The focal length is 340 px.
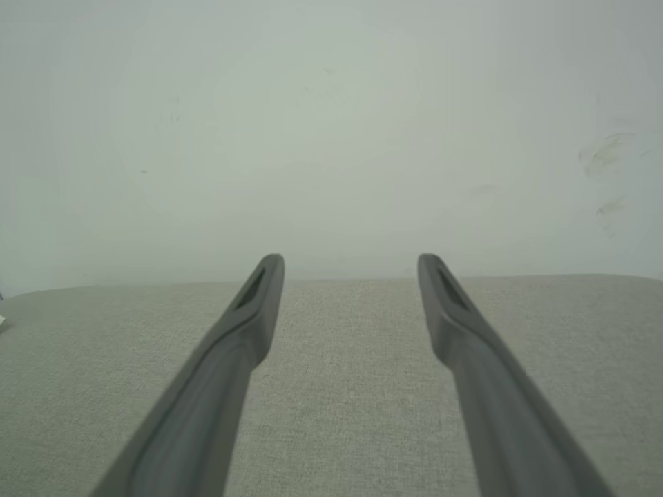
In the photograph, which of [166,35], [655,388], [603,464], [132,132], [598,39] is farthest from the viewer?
[132,132]

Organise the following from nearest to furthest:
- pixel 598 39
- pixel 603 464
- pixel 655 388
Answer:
pixel 603 464 → pixel 655 388 → pixel 598 39

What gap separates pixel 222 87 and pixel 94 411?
1.693ft

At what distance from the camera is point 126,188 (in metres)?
0.718

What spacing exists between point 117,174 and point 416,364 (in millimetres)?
710

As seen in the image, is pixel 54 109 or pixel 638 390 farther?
pixel 54 109

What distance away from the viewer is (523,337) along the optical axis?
0.324m

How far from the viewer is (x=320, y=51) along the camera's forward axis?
53.6 centimetres

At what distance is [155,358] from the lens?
371 millimetres

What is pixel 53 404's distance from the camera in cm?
32.9

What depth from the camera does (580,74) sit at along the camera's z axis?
47.5cm

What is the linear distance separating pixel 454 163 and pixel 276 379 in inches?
17.74

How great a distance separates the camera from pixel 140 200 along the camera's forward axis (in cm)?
72.4

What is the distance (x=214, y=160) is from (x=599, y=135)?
66.8 centimetres

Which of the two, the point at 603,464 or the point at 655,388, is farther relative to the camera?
the point at 655,388

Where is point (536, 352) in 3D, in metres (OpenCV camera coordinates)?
(0.191, 0.097, 0.304)

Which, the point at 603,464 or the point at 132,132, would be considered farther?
the point at 132,132

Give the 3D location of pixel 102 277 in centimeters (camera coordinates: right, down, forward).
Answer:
(-56.1, 7.0, 84.0)

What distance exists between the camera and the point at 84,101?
656 mm

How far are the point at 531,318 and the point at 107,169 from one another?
2.642 ft

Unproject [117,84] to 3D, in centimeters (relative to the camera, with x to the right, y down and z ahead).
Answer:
(-39.9, -30.6, 62.8)

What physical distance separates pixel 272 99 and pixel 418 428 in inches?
21.34

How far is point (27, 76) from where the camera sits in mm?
657
